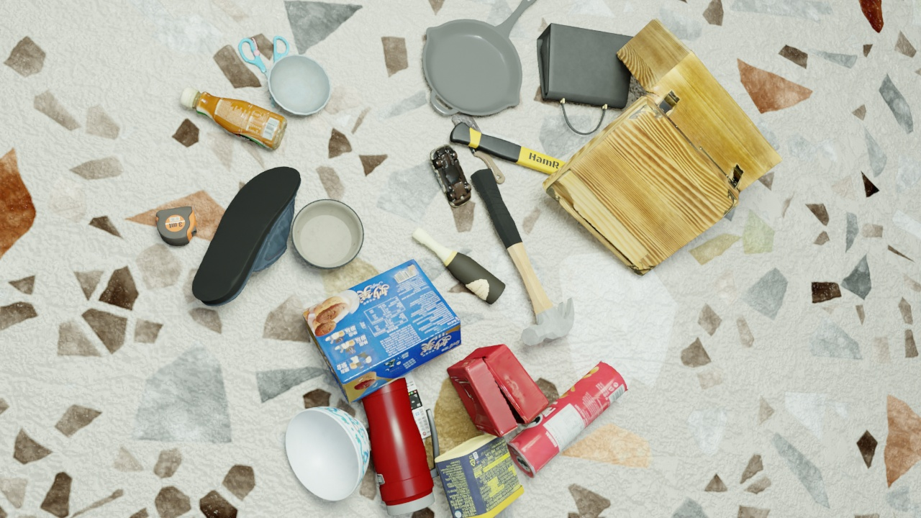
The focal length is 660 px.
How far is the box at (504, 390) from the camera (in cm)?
106.7
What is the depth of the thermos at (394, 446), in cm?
104.6
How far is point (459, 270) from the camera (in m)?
1.12
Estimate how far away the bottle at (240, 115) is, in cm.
108.5
